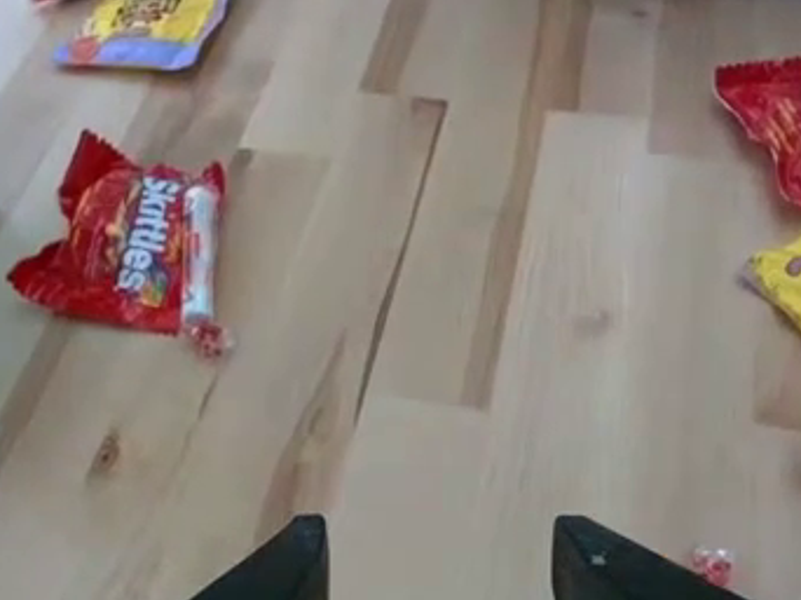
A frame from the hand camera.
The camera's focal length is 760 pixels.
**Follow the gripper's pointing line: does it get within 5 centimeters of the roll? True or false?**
False.

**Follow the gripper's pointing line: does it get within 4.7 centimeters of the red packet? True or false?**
False.

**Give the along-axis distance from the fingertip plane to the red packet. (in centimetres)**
~21.3 centimeters.

